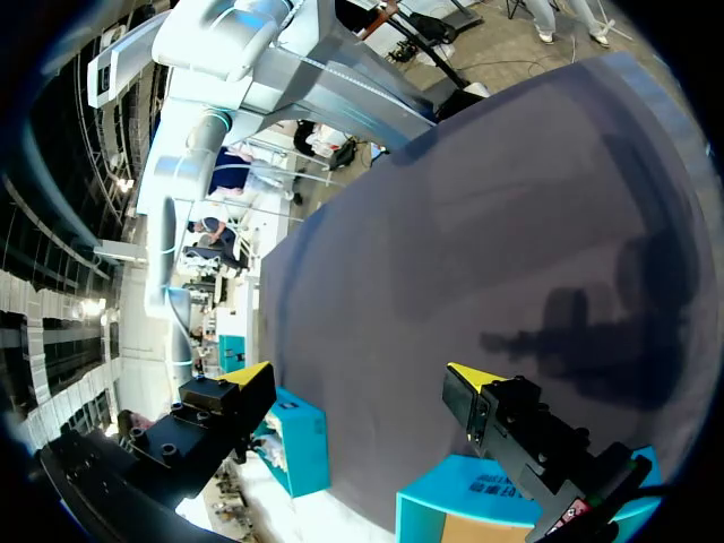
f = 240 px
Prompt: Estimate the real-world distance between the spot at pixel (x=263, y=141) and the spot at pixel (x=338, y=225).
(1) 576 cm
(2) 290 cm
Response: 2

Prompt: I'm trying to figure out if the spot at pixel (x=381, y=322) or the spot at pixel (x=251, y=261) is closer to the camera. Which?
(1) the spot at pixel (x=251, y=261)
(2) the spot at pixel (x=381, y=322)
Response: 2

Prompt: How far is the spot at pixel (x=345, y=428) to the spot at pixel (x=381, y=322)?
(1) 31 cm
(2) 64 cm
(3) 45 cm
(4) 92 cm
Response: 1

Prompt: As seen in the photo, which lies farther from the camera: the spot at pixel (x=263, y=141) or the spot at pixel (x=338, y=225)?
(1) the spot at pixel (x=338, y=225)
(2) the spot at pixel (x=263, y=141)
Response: 2

